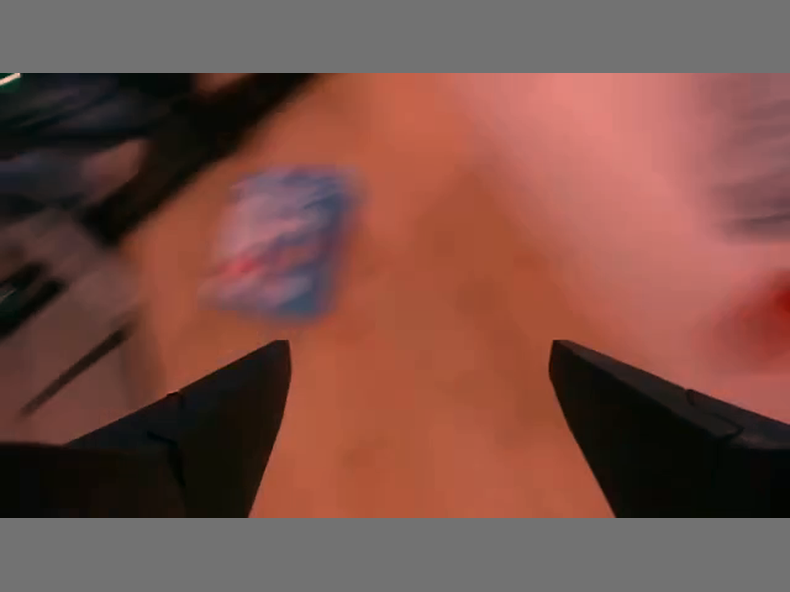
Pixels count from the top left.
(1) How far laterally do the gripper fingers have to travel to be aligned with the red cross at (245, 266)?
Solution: 17.3 centimeters left
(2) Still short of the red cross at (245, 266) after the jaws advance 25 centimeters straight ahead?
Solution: yes
